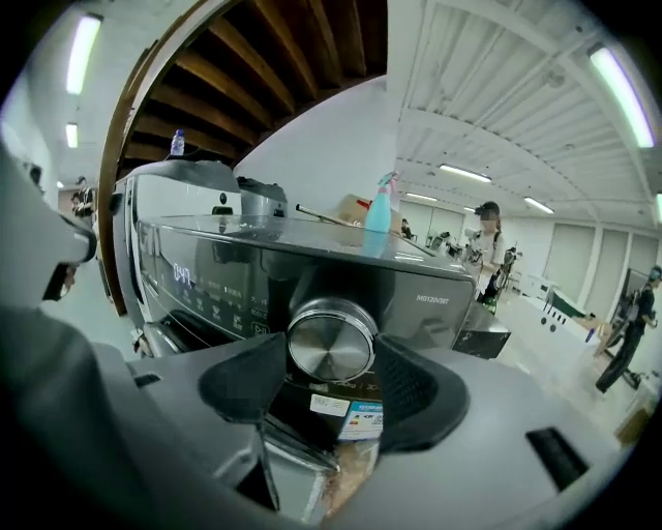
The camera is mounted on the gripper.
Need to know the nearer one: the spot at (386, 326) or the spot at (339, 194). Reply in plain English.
Between the spot at (386, 326) and the spot at (339, 194), the one more in the foreground is the spot at (386, 326).
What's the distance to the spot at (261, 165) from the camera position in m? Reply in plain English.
The range from the camera to the spot at (261, 165) is 1.48 meters.
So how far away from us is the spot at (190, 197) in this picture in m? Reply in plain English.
The photo places the spot at (190, 197) at a depth of 0.44 meters.
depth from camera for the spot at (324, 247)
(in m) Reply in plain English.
The camera depth at the spot at (324, 247) is 0.11 meters.
